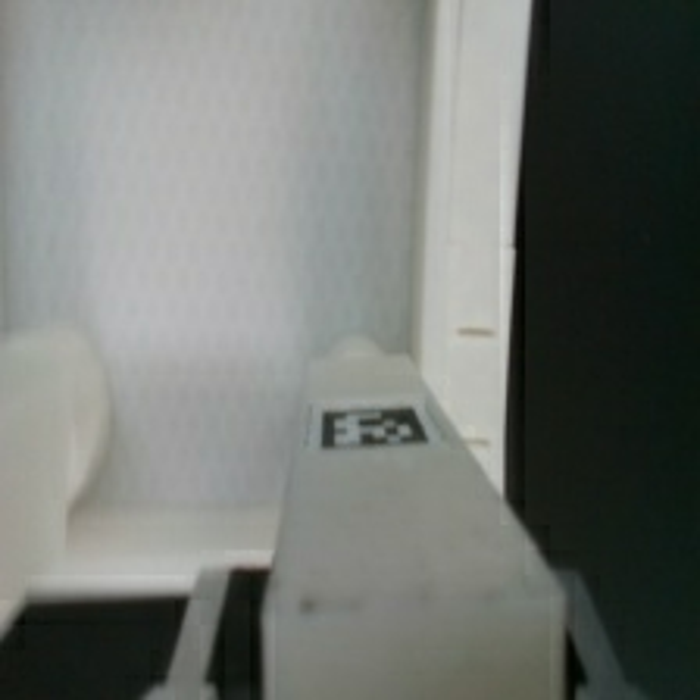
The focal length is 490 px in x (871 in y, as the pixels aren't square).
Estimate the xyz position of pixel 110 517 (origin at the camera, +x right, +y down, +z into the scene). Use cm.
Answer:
(-8.8, 3.5, 17.8)

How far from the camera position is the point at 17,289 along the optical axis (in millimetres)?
173

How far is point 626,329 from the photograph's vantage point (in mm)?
188

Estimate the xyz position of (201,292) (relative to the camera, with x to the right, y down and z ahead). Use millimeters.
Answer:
(-55, -11, 177)

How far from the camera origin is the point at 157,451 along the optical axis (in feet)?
0.59

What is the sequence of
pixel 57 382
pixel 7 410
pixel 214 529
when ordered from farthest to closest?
1. pixel 214 529
2. pixel 57 382
3. pixel 7 410

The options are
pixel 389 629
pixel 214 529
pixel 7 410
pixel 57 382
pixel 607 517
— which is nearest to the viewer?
pixel 389 629

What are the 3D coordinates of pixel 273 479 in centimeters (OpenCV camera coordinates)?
(-3.0, 2.8, 18.4)

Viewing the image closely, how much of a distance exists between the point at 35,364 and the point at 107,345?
2.8 cm

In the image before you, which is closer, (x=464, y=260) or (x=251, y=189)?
(x=464, y=260)

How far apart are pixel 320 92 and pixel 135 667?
0.460 feet

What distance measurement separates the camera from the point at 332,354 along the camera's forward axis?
180mm

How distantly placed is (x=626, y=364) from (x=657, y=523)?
0.128ft

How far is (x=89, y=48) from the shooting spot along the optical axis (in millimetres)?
167

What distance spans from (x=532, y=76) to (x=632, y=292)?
6.0 centimetres

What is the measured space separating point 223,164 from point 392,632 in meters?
0.13

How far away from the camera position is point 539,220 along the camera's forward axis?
183mm

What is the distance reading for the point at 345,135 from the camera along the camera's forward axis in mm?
175

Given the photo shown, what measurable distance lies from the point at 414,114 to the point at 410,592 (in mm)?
128

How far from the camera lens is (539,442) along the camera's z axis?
18.9 cm

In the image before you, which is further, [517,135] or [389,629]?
[517,135]

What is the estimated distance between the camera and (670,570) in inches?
7.72

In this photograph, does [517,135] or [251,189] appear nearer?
[517,135]
